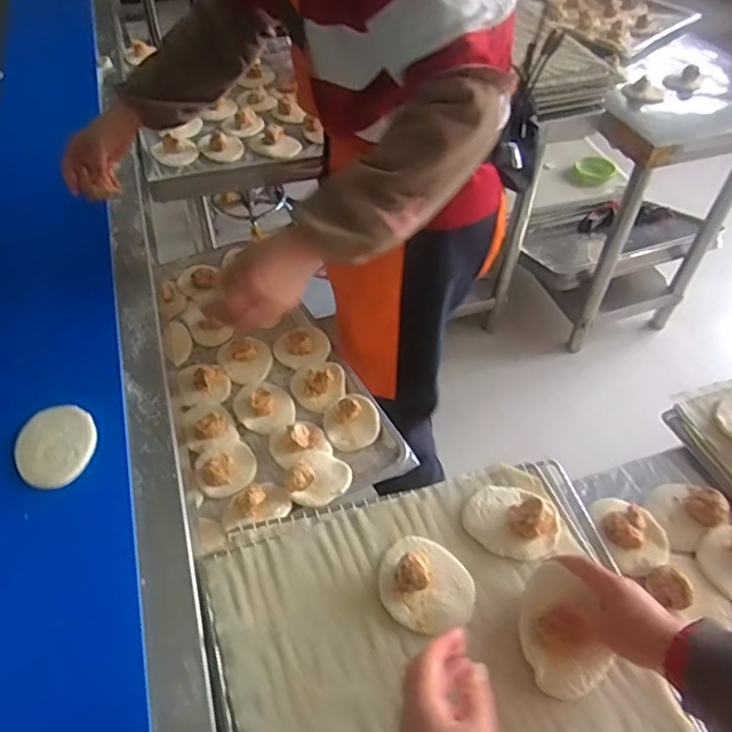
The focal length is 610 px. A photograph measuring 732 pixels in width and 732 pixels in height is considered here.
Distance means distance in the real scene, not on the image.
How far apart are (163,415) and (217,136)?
2.298 ft

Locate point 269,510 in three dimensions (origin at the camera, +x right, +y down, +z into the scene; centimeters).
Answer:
(-13.1, 19.7, 83.4)

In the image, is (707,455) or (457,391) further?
(457,391)

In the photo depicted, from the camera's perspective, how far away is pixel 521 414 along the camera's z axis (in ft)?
6.338

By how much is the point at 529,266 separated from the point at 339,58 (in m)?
1.286

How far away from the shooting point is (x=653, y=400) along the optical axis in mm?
1983

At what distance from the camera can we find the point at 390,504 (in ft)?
2.242

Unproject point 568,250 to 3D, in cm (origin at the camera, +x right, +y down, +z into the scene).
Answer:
(71.2, -40.6, 215.6)

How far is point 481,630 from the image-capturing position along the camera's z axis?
590 millimetres

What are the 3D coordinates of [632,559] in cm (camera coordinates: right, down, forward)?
(29.9, 21.7, 68.7)

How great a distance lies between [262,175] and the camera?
49.24 inches

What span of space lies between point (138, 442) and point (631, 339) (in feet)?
5.583

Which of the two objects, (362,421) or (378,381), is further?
(378,381)

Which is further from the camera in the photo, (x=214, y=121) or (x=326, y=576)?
(x=214, y=121)

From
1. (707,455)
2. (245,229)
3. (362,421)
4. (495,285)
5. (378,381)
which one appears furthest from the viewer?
(245,229)

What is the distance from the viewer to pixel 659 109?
4.826 ft

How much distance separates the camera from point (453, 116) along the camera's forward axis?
0.656 meters

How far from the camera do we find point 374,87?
30.63 inches

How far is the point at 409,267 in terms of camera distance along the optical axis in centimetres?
95.3

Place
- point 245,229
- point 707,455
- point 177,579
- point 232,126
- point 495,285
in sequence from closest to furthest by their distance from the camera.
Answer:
1. point 177,579
2. point 707,455
3. point 232,126
4. point 495,285
5. point 245,229

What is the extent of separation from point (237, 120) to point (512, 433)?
120.6 centimetres

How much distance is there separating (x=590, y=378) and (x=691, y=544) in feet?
4.257

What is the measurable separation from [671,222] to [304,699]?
78.90 inches
